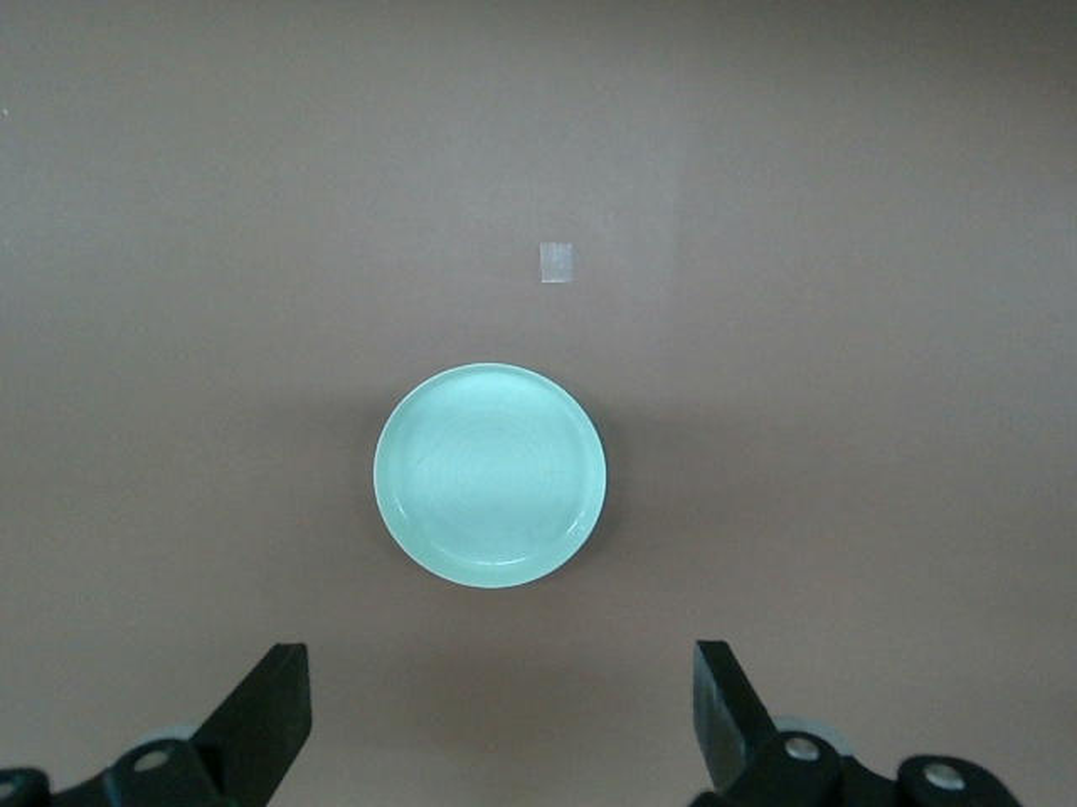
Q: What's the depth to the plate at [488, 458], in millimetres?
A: 529 millimetres
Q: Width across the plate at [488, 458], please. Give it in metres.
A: 0.183 metres
